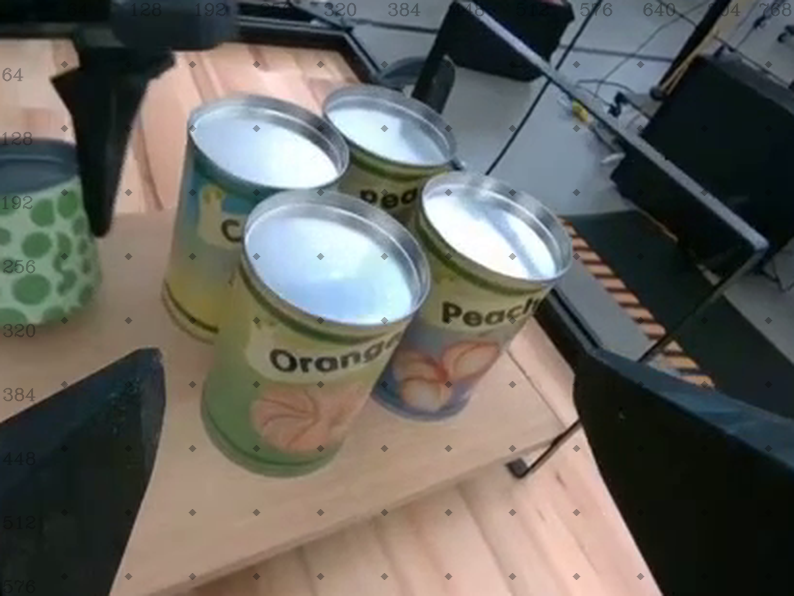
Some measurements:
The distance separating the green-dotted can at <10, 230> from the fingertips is seventeen centimetres.
